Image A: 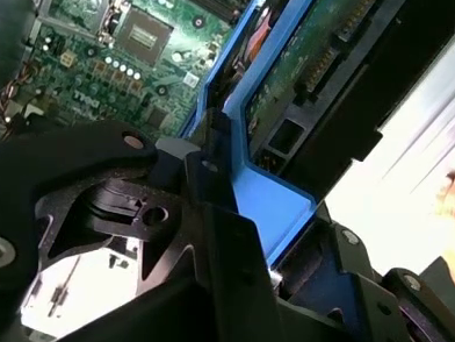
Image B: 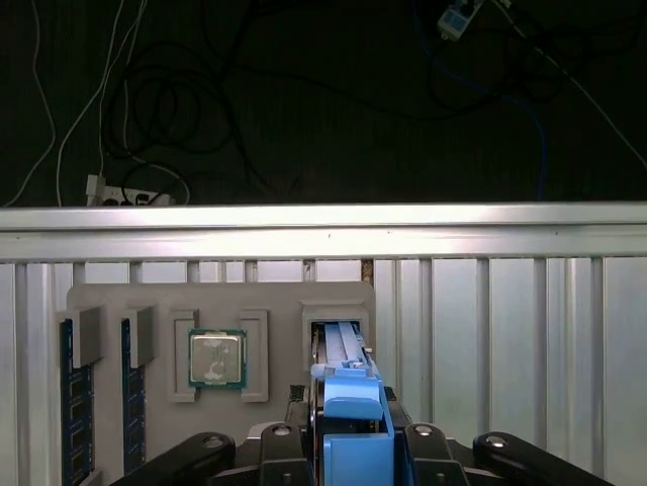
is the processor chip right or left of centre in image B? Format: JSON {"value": "left"}
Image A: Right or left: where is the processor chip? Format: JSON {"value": "left"}
